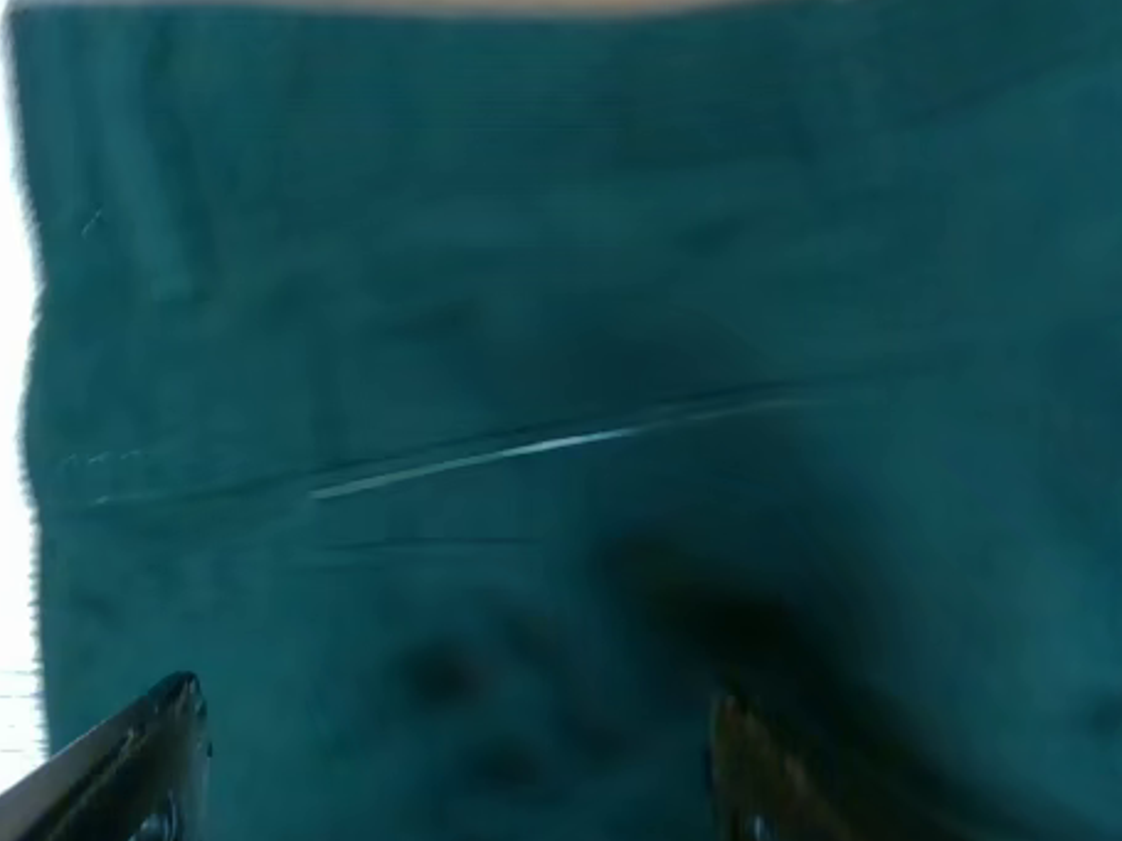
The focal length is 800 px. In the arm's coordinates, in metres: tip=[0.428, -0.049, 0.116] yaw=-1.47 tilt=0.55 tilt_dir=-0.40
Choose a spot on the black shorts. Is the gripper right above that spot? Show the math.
Black shorts: at (637, 356)
Spot straight below the gripper: (330, 568)
Offset right in the picture ~ 0.078 m
Offset up in the picture ~ 0.056 m
Picture right, in the arm's axes = (cos(yaw), sin(yaw)) = (cos(-1.47), sin(-1.47)) = (0.101, -0.995)
Picture up, in the arm's axes = (-sin(yaw), cos(yaw)) = (0.995, 0.101)
Move = offset right * picture right + offset up * picture up = 0.078 * (0.101, -0.995) + 0.056 * (0.995, 0.101) = (0.064, -0.072) m
New position = tip + move = (0.428, -0.049) + (0.064, -0.072) = (0.492, -0.121) m
Distance to move = sqrt(0.064**2 + (-0.072)**2) = 0.096 m
Lined up (within 0.02 m)? 0.096 >= 0.02, so no
